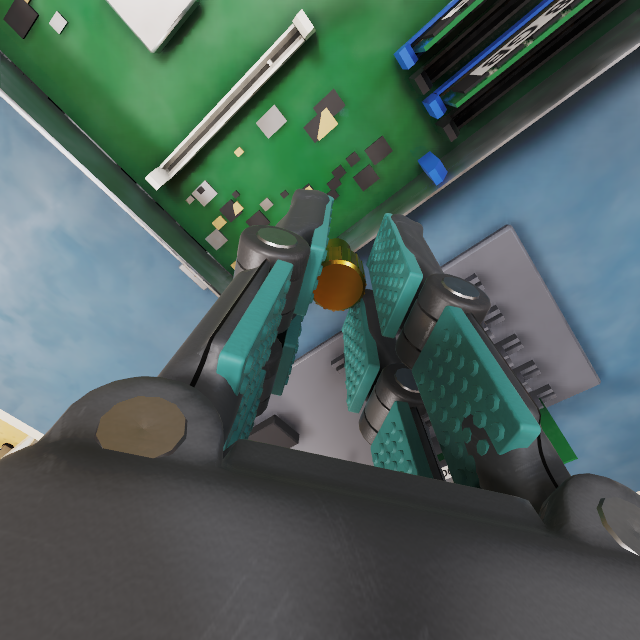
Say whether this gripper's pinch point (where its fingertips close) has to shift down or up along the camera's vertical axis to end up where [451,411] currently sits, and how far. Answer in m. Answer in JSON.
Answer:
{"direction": "down", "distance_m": 0.027}

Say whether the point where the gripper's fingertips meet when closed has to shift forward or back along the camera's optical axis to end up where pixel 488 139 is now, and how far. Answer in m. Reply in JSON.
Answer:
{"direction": "forward", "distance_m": 0.044}

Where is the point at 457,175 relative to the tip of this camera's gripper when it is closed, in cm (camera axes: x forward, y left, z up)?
(4.5, -5.6, 5.6)

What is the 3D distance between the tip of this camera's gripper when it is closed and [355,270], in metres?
0.010

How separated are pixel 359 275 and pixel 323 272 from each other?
12mm

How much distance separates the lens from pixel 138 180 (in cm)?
20.7

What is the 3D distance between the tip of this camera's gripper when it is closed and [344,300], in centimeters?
0.9

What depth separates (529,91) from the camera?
0.180m

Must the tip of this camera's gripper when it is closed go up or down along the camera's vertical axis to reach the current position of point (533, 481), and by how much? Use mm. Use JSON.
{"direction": "down", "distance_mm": 32}

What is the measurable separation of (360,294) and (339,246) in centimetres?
1.9

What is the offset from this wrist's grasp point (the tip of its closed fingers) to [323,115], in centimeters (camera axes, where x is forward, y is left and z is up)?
(5.8, 0.4, 8.9)

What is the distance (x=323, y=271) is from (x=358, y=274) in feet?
0.039

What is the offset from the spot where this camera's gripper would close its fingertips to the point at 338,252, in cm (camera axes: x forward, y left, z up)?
(0.7, 0.0, 1.4)

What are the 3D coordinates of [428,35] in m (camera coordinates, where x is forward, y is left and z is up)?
(0.151, -0.042, 0.111)

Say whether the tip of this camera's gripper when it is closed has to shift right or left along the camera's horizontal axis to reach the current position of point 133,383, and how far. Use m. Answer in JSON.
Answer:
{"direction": "left", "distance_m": 0.027}

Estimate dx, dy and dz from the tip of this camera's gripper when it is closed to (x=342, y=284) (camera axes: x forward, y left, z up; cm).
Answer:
(0.5, -0.2, 0.3)

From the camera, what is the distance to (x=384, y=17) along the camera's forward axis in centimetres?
16.6

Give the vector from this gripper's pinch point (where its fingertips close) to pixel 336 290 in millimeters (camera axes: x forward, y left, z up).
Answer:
(7, 0, 1)

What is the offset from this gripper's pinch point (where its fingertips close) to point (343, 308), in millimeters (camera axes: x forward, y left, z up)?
(11, -2, -5)

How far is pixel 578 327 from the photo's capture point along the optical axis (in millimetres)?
258
